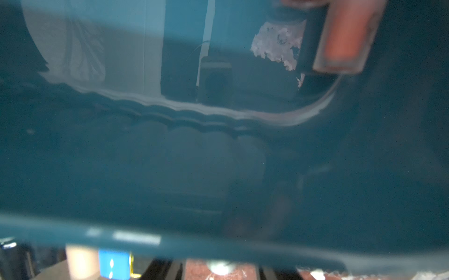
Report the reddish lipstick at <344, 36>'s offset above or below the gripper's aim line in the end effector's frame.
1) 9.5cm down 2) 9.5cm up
2) 9.5cm up

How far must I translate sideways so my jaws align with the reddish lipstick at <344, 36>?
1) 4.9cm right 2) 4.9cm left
1) 4.9cm right

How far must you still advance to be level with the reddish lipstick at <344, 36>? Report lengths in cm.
1.2cm

